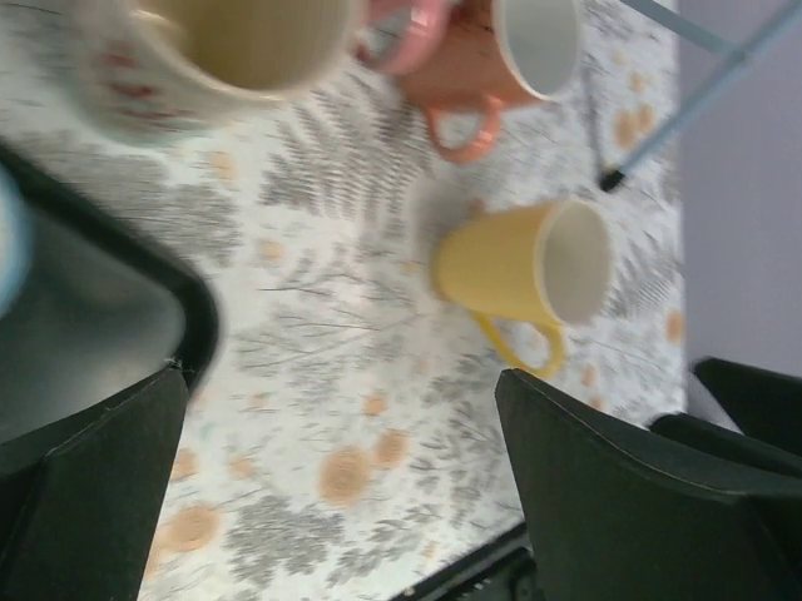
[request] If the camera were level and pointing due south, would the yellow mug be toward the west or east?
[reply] west
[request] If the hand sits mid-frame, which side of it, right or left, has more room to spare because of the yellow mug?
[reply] left
